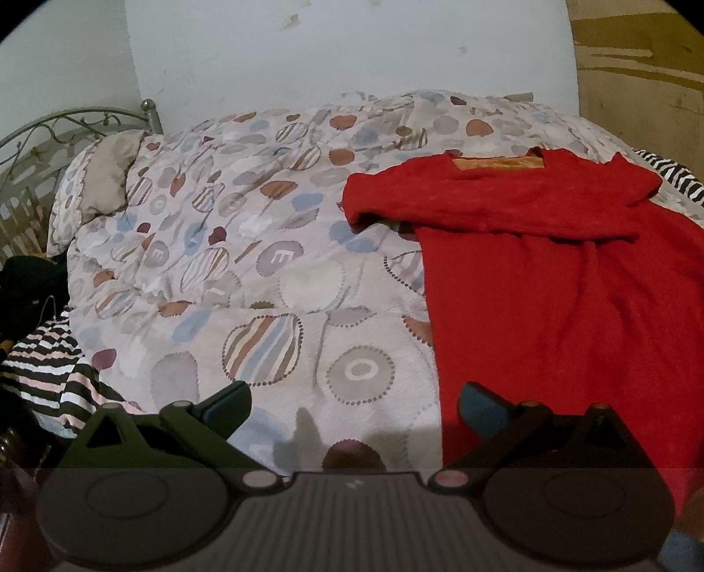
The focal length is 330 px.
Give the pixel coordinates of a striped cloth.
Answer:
[49, 374]

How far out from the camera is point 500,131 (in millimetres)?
568

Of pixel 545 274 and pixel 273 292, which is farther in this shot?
pixel 273 292

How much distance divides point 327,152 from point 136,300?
43.5cm

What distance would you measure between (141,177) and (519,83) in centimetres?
163.7

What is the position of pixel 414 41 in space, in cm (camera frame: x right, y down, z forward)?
(27.6, -123.3, 113.9)

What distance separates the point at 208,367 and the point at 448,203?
0.949ft

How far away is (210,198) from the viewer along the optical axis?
1.718 feet

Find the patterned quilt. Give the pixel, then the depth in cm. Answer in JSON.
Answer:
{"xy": [247, 247], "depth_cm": 42.9}

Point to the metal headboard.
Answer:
(57, 128)

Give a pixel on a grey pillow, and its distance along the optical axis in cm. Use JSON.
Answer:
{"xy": [106, 176], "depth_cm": 60.6}

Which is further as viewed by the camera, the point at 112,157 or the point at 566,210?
the point at 112,157

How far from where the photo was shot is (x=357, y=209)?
0.37 metres

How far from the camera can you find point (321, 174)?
1.759 feet

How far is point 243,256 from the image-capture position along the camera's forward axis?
402 millimetres

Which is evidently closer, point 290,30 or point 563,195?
point 563,195

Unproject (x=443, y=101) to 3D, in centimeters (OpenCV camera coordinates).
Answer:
(21.5, -49.7, 66.5)

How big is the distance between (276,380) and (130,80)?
2.02 metres

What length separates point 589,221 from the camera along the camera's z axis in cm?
26.8

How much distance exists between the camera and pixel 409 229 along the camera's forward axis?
349mm

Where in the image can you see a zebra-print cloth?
(673, 181)

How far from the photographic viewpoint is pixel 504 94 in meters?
1.23
